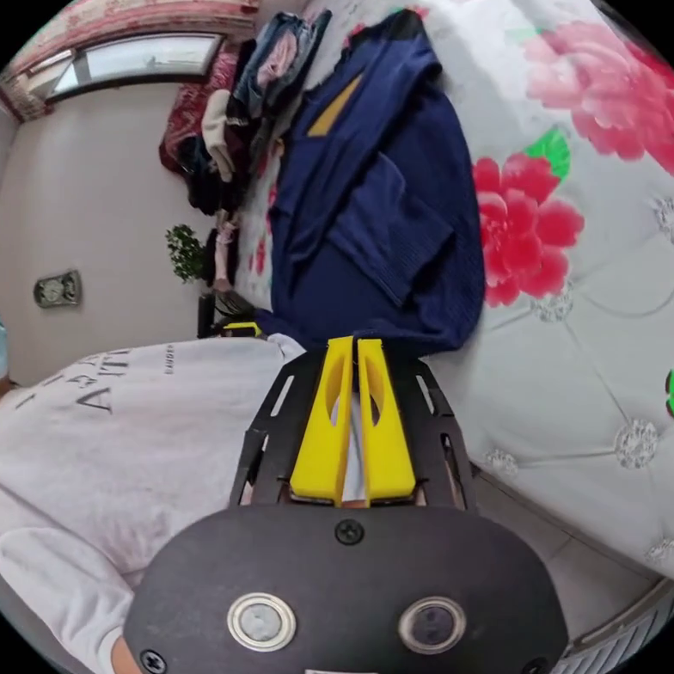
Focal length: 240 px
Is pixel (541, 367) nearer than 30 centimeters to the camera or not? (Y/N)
Y
